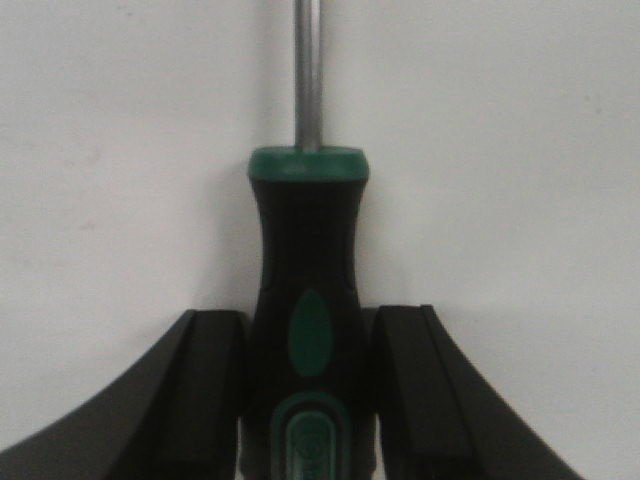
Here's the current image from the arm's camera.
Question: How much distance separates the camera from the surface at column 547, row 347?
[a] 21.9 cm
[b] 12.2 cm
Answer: [b] 12.2 cm

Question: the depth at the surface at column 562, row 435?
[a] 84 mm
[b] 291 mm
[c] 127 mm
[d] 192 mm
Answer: [c] 127 mm

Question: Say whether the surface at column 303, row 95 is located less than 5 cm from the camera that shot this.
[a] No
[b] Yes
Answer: [a] No

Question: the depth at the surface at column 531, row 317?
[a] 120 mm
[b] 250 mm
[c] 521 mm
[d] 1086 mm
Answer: [a] 120 mm

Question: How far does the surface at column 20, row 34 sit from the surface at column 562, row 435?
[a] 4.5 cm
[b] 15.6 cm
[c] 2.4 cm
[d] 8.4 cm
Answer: [b] 15.6 cm

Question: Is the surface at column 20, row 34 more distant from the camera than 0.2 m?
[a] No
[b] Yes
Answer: [a] No

